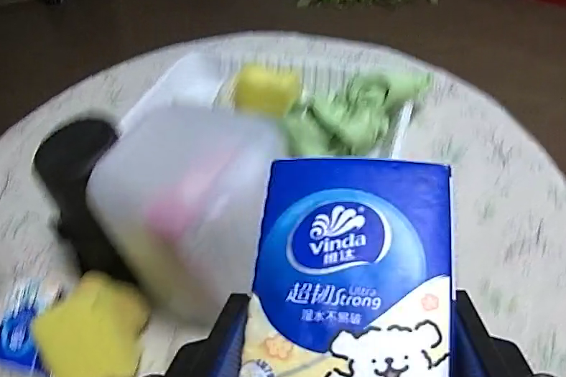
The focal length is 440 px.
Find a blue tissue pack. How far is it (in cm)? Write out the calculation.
Location: (350, 306)
Endpoints: (252, 295), (452, 299)
Size in pixels = √((452 − 252)² + (299 − 295)²) = 200 px
Real size ≈ 4.9 cm
Depth = focal length × real size ÷ size in pixels = 440 × 4.9 ÷ 200 = 10.8 cm
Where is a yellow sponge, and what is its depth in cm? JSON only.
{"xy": [87, 336], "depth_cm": 23.6}
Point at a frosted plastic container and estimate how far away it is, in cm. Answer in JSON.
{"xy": [174, 193], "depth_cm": 21.2}
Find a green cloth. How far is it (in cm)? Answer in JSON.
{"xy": [346, 122], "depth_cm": 36.3}
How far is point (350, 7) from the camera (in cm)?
165.7
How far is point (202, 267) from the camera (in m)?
0.217
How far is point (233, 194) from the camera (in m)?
0.212
